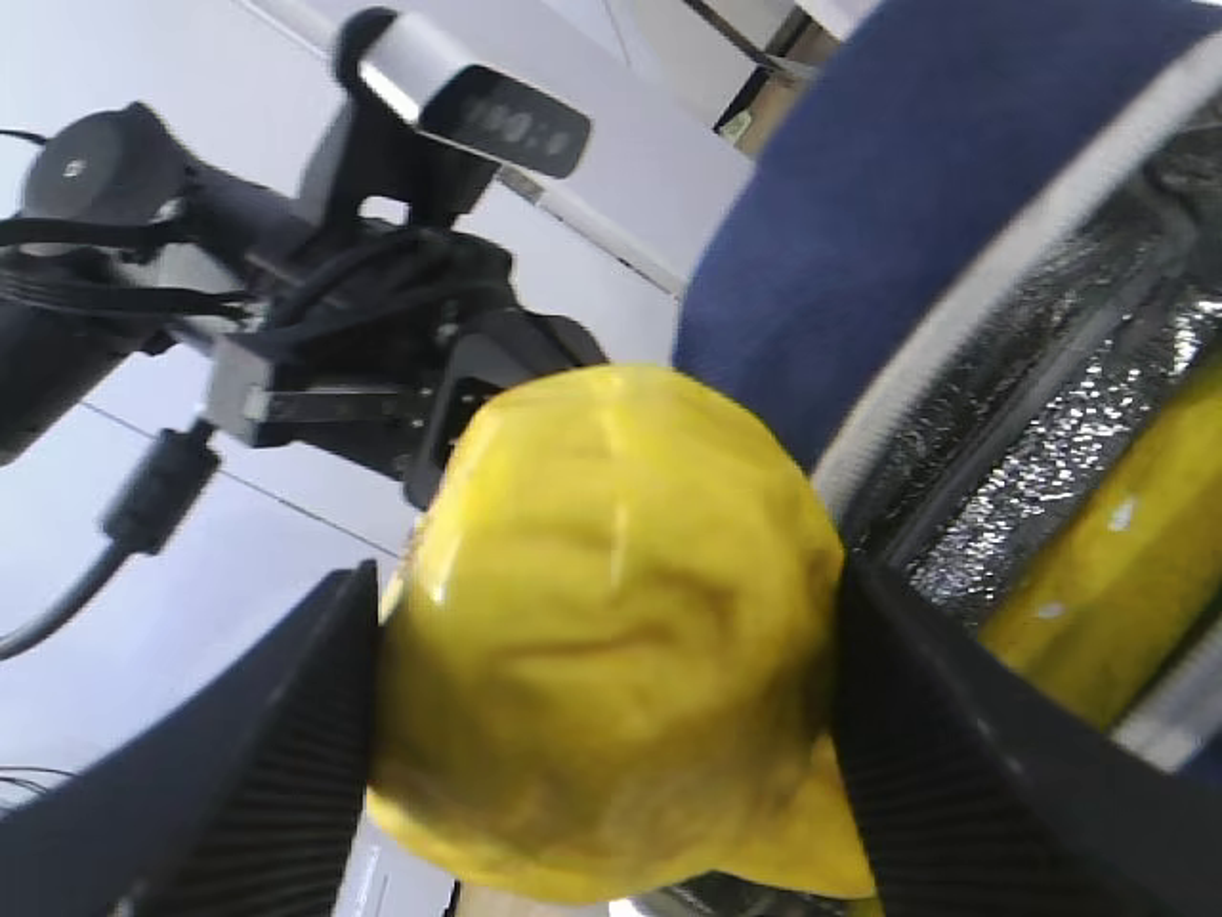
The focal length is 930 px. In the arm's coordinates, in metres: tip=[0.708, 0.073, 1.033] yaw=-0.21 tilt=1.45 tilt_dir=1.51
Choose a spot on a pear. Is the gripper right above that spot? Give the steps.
Pear: at (611, 765)
Spot straight below the gripper: (606, 620)
Offset right in the image: about 0.002 m
Offset up in the image: about -0.023 m
Image right, in the arm's axes = (cos(yaw), sin(yaw)) = (cos(-0.21), sin(-0.21)) = (0.978, -0.208)
Image up, in the arm's axes = (-sin(yaw), cos(yaw)) = (0.208, 0.978)
Move = offset right * image right + offset up * image up = 0.002 * (0.978, -0.208) + (-0.023) * (0.208, 0.978) = (-0.003, -0.023) m
Target = tip + move = (0.708, 0.073) + (-0.003, -0.023) = (0.705, 0.050) m
Distance to move = sqrt((-0.003)^2 + (-0.023)^2) = 0.023 m
Lined up (within 0.02 m)? 0.023 >= 0.02, so no
